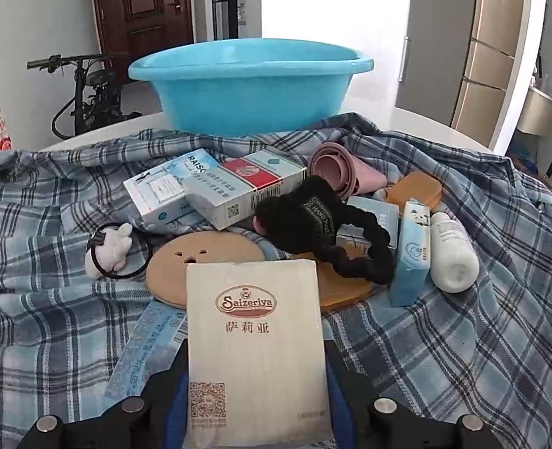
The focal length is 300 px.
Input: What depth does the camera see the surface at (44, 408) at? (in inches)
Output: About 4.9 inches.
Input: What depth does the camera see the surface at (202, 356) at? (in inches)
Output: About 3.8 inches.
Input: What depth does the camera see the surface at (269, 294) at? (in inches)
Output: About 4.6 inches.
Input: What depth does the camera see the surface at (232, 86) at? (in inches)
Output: About 10.2 inches.
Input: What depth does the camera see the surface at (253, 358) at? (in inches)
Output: About 3.8 inches.
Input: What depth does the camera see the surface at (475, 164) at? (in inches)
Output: About 12.2 inches.
